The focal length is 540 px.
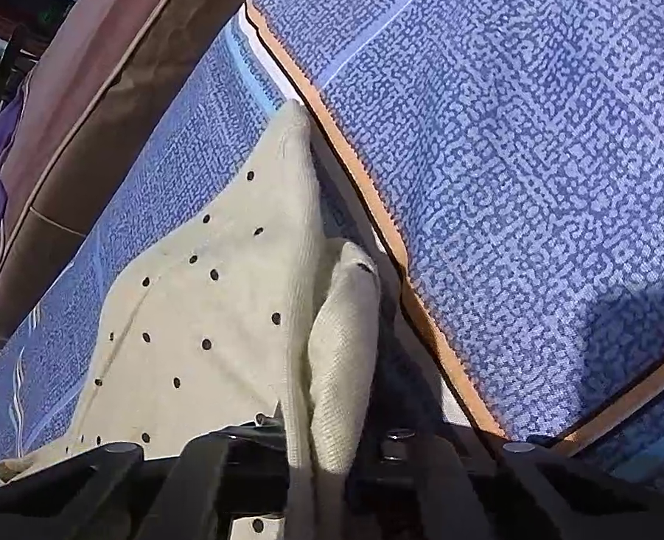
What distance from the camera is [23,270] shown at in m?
0.783

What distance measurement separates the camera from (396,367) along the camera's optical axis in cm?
14.7

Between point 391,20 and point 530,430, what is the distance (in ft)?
0.508

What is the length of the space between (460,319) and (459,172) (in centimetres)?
4.3

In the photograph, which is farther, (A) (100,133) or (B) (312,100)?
(A) (100,133)

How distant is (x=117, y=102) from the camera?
27.34 inches

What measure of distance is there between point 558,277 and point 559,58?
0.209 ft

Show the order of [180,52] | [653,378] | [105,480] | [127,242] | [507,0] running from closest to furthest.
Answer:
[105,480], [653,378], [507,0], [127,242], [180,52]

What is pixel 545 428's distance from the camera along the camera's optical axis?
0.380 ft

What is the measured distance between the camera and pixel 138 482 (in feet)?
0.269

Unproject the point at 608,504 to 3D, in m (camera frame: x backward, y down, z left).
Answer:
(-0.069, 0.034, -0.041)

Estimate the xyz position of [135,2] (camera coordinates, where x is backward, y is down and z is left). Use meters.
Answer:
(-0.669, -0.370, 0.268)

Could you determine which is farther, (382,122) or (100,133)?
(100,133)

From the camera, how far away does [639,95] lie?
11.9 centimetres

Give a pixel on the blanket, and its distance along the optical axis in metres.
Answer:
(614, 103), 0.124 metres

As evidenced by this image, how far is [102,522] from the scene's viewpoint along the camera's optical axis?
0.218ft

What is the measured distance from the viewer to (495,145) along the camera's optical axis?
0.149m

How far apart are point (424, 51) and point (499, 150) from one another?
55 mm
